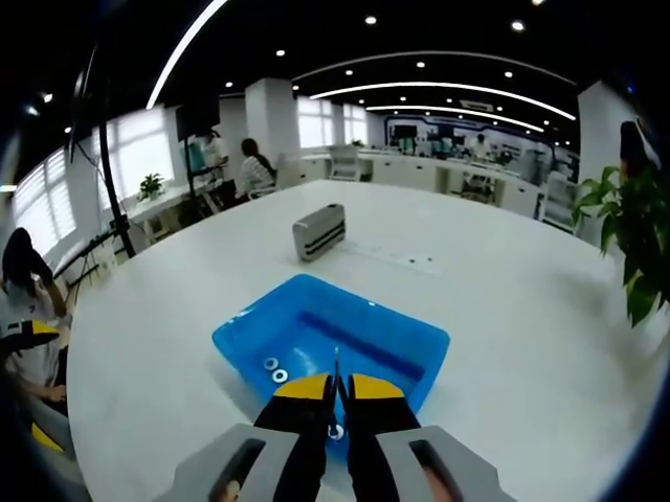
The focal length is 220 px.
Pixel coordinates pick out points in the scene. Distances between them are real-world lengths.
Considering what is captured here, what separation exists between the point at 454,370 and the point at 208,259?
449 millimetres

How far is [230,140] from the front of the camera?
3729 millimetres

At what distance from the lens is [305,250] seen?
345 mm

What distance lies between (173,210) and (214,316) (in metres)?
2.58

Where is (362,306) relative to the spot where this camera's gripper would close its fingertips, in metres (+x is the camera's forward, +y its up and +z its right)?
(0.073, 0.026, 0.019)

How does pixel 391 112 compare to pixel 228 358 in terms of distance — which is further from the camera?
pixel 391 112

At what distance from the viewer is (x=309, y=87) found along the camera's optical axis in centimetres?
396.6

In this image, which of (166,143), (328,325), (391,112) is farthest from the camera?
(391,112)

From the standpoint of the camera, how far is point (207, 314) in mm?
260

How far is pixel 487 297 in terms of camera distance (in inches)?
10.14

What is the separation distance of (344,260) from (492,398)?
28.8 centimetres

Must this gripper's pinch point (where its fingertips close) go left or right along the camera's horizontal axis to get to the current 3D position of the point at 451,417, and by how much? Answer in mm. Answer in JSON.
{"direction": "right", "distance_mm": 91}

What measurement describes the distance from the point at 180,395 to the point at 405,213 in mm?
591

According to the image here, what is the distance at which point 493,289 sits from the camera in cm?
27.0

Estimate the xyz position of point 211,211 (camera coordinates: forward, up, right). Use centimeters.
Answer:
(201.8, 59.1, -133.1)

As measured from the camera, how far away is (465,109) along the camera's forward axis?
12.205 ft

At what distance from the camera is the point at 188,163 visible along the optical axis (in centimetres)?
130.2

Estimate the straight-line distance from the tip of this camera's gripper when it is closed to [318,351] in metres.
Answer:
0.09

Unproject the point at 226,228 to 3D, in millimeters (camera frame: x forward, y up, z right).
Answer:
(545, 107, -305)

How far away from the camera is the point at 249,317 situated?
0.638ft

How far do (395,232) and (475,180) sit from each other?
4166mm

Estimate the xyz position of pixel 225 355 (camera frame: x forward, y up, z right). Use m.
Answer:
(0.153, -0.071, -0.091)

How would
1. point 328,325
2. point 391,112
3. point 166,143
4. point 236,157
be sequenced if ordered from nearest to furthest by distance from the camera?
point 328,325 < point 166,143 < point 236,157 < point 391,112

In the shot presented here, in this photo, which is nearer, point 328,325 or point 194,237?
point 328,325

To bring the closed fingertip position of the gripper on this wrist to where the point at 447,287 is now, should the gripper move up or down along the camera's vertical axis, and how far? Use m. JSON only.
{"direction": "up", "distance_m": 0.034}

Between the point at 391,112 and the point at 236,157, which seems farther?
the point at 391,112

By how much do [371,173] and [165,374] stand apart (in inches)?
118.41
